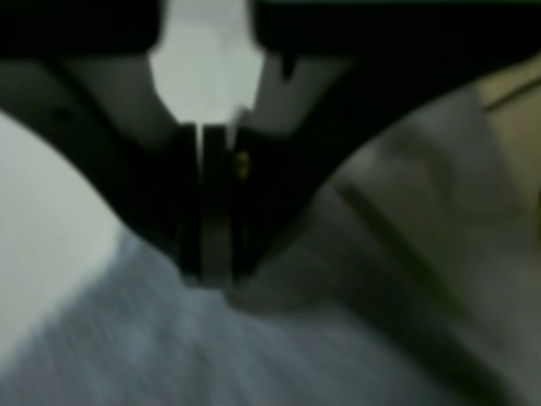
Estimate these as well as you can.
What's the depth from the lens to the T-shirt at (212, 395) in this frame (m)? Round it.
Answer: 0.17 m
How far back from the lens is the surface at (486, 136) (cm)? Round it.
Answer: 22 cm
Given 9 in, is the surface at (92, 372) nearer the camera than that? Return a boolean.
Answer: true
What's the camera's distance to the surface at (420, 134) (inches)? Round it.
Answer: 8 in
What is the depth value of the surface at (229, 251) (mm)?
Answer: 97 mm
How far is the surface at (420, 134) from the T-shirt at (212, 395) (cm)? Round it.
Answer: 15 cm
